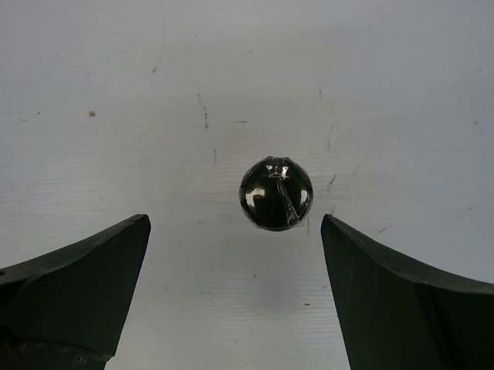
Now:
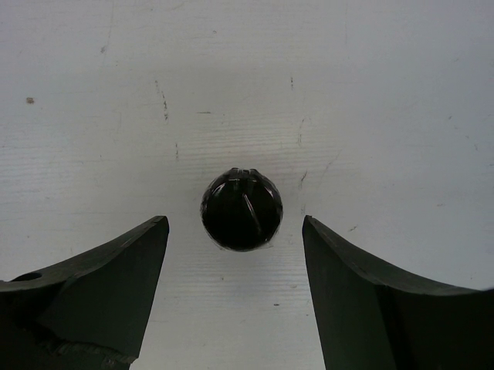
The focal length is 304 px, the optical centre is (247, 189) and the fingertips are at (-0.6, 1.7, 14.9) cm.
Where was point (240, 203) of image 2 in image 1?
[274, 187]
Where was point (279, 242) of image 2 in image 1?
[309, 242]
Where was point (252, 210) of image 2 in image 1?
[285, 192]
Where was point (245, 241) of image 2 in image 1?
[278, 221]
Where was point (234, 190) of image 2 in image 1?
[269, 175]
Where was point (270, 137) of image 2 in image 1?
[300, 143]
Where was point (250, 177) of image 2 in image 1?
[283, 164]
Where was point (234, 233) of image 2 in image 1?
[268, 214]
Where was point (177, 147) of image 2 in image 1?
[215, 153]
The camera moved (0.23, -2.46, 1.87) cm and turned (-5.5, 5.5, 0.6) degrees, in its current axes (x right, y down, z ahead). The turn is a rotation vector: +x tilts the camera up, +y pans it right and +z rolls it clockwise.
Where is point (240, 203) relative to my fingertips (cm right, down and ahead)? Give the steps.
Same point in image 1: (274, 187)
Lens distortion: small
With the camera's turn undone = (274, 187) rotated by (5.5, -5.5, -0.6) degrees = (245, 158)
Shift in y = 158 - 203 = -45 px
Pixels from centre = 158 - 189 = -31 px
Depth = (focal length * move down - pixels from centre * move ahead) / shift = (304 * (-2.46) - (-31) * 1.87) / (-45) = (-747.84 - (-57.97)) / (-45) = -689.87 / (-45) = 15.3 cm
Right of the camera = (x - centre x) * depth / focal length = (240 - 247) * 15.3 / 304 = -0.4 cm
Down from the camera = (y - centre y) * depth / focal length = (203 - 189) * 15.3 / 304 = 0.7 cm
Offset = (right, down, depth) - fingertips = (-0.4, 0.7, 15.3) - (-0.6, 1.7, 14.9) = (0.2, -1.0, 0.4) cm
Between the fingers? maybe
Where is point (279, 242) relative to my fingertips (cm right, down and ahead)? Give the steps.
Same point in image 1: (309, 242)
Lens distortion: small
With the camera's turn undone = (309, 242) rotated by (5.5, -5.5, -0.6) degrees = (279, 211)
Shift in y = 211 - 242 = -31 px
Pixels from centre = 211 - 189 = 22 px
Depth = (focal length * move down - pixels from centre * move ahead) / shift = (304 * (-2.46) - 22 * 1.87) / (-31) = (-747.84 - 41.14) / (-31) = -788.98 / (-31) = 25.5 cm
Right of the camera = (x - centre x) * depth / focal length = (279 - 247) * 25.5 / 304 = 2.7 cm
Down from the camera = (y - centre y) * depth / focal length = (242 - 189) * 25.5 / 304 = 4.4 cm
Offset = (right, down, depth) - fingertips = (2.7, 4.4, 25.5) - (-0.6, 1.7, 14.9) = (3.3, 2.7, 10.6) cm
Between the fingers? no
